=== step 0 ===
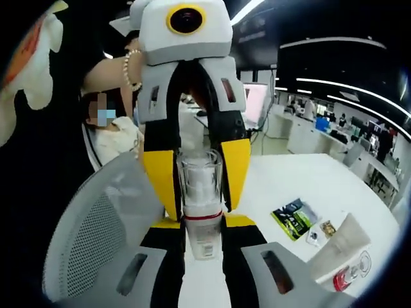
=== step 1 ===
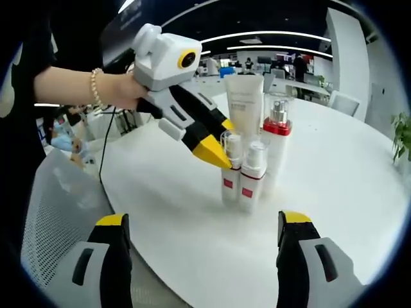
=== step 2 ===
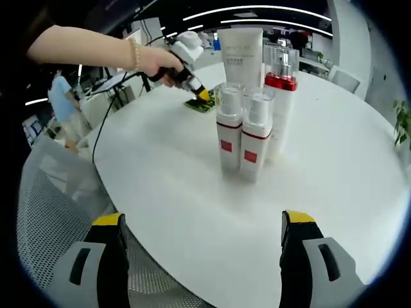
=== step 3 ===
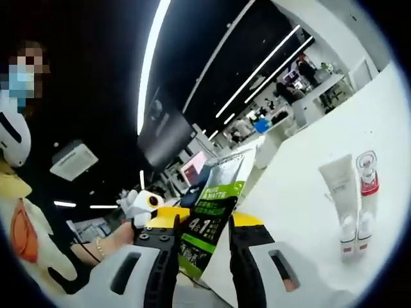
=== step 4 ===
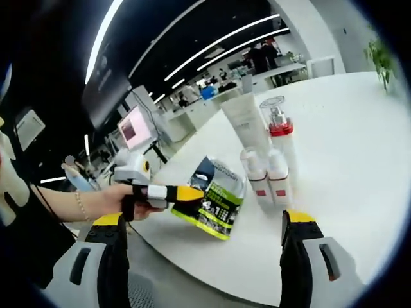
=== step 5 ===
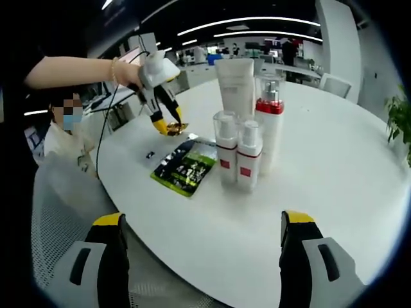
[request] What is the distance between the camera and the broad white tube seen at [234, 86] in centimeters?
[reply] 17.3cm from the camera.
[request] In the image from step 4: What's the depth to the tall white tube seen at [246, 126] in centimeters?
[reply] About 20.7cm.
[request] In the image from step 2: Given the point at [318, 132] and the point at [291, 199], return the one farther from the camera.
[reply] My answer is the point at [318, 132].
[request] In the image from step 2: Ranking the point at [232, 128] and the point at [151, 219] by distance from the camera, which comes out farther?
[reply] The point at [151, 219] is farther.
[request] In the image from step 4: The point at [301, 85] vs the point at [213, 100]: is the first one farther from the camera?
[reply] No
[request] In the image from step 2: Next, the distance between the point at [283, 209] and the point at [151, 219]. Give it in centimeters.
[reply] Around 18.0cm.
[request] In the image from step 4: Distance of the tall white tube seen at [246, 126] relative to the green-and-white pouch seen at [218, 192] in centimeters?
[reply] That's roughly 13.6cm.
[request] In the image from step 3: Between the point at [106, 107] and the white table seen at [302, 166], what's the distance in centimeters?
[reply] About 266.3cm.
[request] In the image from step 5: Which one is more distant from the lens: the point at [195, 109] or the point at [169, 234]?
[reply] Farther: the point at [195, 109]
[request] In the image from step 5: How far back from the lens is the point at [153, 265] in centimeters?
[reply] Somewhere near 14.1cm.
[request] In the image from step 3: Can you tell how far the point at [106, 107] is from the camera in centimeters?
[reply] The camera is 181.4cm from the point at [106, 107].
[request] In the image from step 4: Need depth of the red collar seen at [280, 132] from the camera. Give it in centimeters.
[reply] The camera is 17.0cm from the red collar seen at [280, 132].
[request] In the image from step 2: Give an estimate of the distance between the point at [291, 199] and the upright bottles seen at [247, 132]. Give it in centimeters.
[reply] That's roughly 11.4cm.
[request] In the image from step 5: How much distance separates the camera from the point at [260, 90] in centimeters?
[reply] Around 15.5cm.
